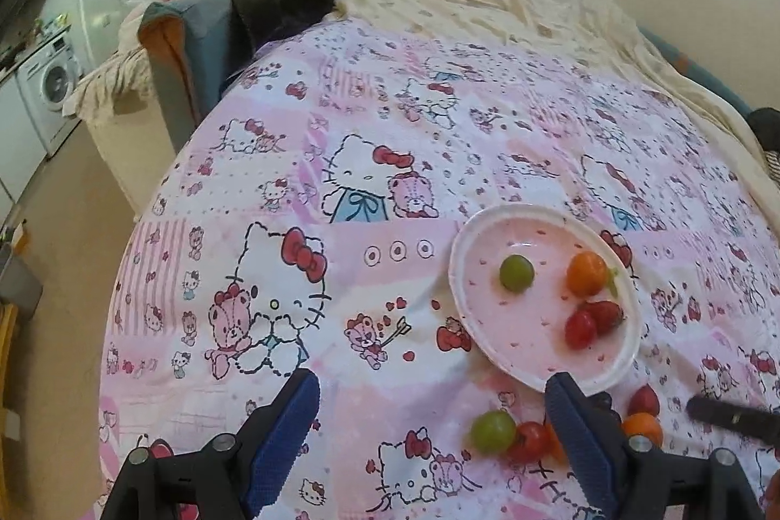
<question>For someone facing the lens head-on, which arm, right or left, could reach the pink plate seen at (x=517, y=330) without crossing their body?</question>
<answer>left</answer>
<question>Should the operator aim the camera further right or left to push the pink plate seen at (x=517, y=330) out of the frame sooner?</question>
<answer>left</answer>
